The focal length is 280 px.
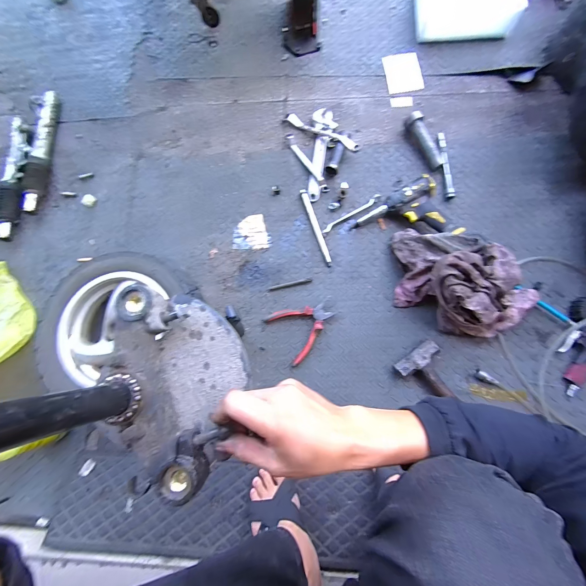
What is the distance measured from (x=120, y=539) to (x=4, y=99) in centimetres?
121.2

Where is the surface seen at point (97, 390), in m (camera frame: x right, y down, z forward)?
(-0.167, 0.083, 0.237)

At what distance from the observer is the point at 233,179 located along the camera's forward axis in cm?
79.7

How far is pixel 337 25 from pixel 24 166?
1.000m

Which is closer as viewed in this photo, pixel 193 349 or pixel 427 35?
pixel 193 349

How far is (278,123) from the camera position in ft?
2.682

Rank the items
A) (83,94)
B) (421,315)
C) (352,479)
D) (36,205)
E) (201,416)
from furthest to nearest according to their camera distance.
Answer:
(83,94) > (36,205) > (421,315) > (352,479) > (201,416)

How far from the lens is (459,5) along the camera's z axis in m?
0.798

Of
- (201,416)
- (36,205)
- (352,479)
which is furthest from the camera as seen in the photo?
(36,205)

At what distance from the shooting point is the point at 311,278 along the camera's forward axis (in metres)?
0.734

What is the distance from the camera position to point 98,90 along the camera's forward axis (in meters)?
0.842

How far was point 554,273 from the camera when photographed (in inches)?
27.41

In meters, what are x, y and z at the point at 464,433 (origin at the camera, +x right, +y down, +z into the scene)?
(0.173, 0.141, 0.280)

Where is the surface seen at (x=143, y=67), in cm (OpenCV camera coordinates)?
(-46.4, -69.7, 86.2)

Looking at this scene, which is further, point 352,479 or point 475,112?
point 475,112

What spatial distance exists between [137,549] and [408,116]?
1.184 meters

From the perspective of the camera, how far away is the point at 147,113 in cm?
83.5

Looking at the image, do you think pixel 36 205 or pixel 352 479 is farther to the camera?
pixel 36 205

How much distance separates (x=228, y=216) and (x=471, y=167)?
686mm

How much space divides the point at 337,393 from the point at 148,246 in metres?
0.635

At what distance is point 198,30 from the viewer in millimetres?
865

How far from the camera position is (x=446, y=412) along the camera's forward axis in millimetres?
295

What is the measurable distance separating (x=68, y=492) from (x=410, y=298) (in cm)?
89.4
